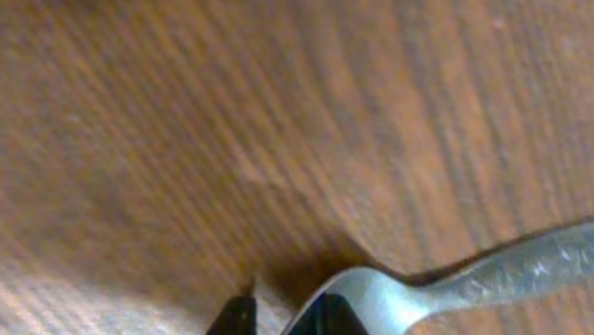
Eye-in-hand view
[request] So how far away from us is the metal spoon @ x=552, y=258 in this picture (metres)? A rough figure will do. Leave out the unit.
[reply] 0.13
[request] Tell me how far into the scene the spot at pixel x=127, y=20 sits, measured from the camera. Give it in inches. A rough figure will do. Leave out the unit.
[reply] 3
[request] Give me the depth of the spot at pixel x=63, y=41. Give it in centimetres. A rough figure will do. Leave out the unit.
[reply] 8
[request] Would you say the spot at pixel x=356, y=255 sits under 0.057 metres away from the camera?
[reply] No
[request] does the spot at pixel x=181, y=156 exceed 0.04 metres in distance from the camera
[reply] Yes
